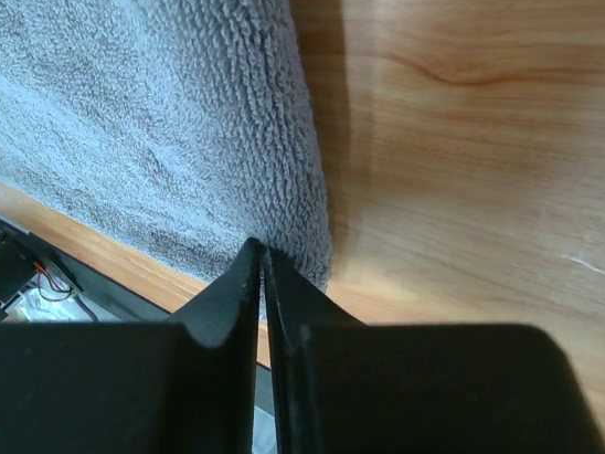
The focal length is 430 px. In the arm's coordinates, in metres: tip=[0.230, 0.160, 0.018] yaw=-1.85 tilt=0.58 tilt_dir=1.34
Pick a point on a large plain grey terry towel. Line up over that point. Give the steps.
Large plain grey terry towel: at (110, 66)
Spot straight below the gripper: (276, 228)
Offset right in the picture ≈ -0.055 m
Offset up in the picture ≈ 0.053 m
Picture right, in the arm's axes = (cos(yaw), sin(yaw)) = (cos(-1.85), sin(-1.85)) = (-0.276, -0.961)
Picture up, in the arm's axes = (-sin(yaw), cos(yaw)) = (0.961, -0.276)
Move = offset right * picture right + offset up * picture up = -0.055 * (-0.276, -0.961) + 0.053 * (0.961, -0.276) = (0.066, 0.038) m
New position = tip + move = (0.230, 0.160) + (0.066, 0.038) = (0.296, 0.198) m
Length of the move = sqrt(0.066^2 + 0.038^2) = 0.076 m
Lined up to begin with (within 0.02 m)? 0.076 >= 0.02, so no
